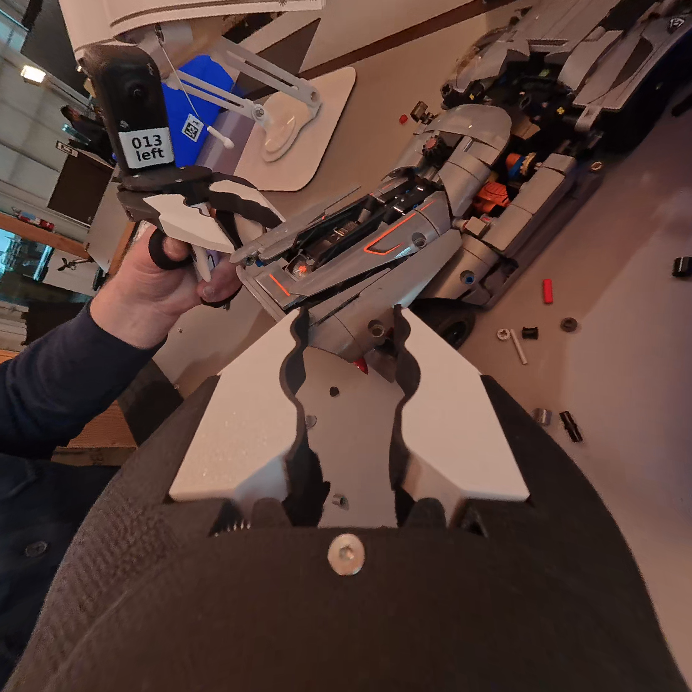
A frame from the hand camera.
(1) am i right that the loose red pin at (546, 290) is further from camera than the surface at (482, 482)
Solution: yes
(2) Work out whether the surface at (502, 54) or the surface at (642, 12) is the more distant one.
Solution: The more distant is the surface at (502, 54).
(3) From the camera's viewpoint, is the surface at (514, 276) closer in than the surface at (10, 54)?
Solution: yes
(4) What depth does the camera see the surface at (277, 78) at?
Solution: Roughly 352 millimeters.
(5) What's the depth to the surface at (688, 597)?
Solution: It's roughly 132 millimeters from the lens.
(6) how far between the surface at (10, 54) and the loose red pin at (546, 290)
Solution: Straight line: 7598 millimeters.
